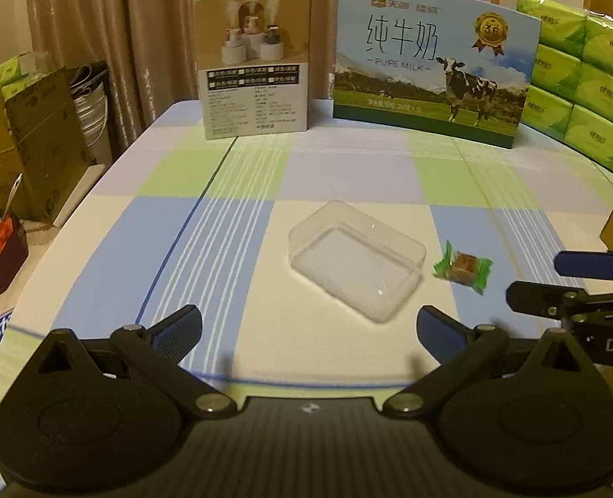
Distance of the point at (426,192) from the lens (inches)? 12.4 inches
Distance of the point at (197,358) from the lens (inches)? 7.4 inches
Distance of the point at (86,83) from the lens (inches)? 35.5 inches
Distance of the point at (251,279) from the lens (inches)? 9.3 inches
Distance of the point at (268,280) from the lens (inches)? 9.3 inches
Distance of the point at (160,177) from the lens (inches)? 13.0 inches
